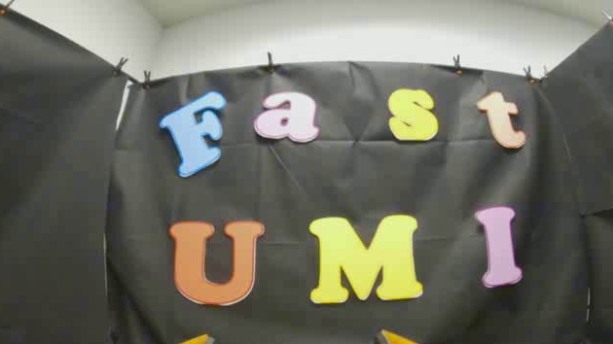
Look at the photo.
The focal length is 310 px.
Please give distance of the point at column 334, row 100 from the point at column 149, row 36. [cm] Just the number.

177.5

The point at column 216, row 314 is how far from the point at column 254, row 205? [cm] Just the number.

41.9

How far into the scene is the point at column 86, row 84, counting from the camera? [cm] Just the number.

89.4

